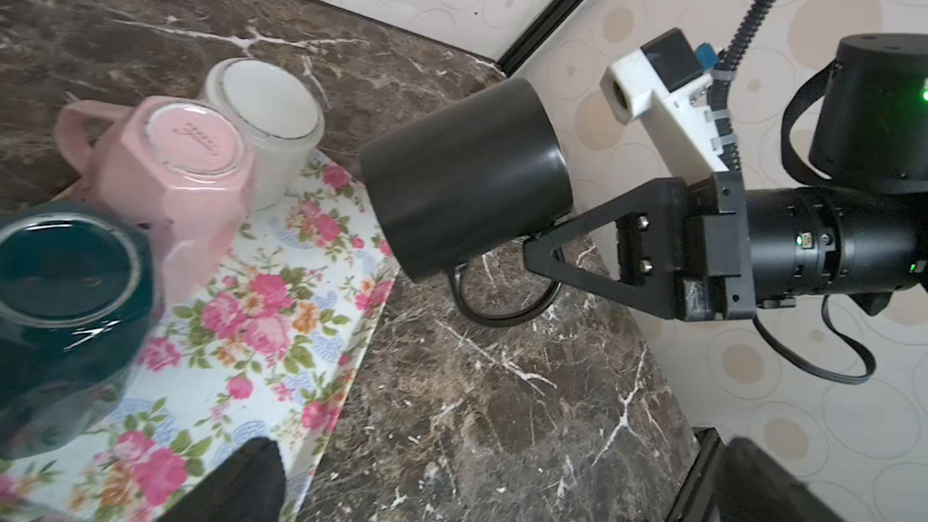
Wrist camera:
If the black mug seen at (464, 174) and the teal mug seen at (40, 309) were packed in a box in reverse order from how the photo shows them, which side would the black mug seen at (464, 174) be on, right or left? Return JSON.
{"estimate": "left"}
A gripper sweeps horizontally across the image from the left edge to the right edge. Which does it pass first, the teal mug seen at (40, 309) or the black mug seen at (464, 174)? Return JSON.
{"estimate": "the teal mug"}
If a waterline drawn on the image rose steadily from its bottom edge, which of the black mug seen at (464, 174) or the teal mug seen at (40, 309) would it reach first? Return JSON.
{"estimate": "the teal mug"}
